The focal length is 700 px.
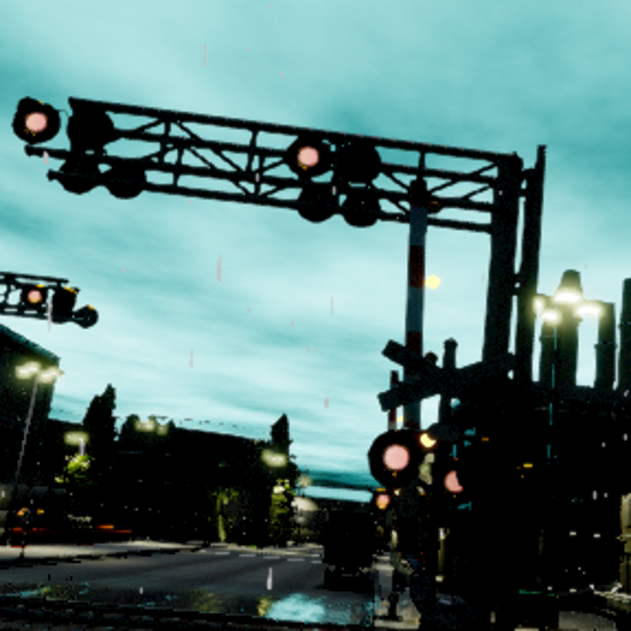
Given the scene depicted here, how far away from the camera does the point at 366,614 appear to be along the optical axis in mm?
22451

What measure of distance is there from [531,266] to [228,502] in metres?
73.3

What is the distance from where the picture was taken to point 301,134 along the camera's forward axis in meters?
11.3

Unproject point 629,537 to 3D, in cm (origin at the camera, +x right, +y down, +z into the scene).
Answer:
(843, 598, 1700)

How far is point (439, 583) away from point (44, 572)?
67.7 feet

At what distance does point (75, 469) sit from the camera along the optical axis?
7999 centimetres

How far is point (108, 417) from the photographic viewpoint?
83665 mm

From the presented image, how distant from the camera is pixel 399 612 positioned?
22029 millimetres

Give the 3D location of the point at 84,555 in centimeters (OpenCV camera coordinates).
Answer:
(-1181, 1303, 3853)

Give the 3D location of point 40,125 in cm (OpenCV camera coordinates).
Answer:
(-398, -274, 1196)

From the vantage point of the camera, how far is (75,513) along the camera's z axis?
79565 millimetres

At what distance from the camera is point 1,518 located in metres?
46.6

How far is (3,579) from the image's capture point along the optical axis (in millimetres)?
25854

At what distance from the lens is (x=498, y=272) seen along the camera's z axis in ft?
37.1
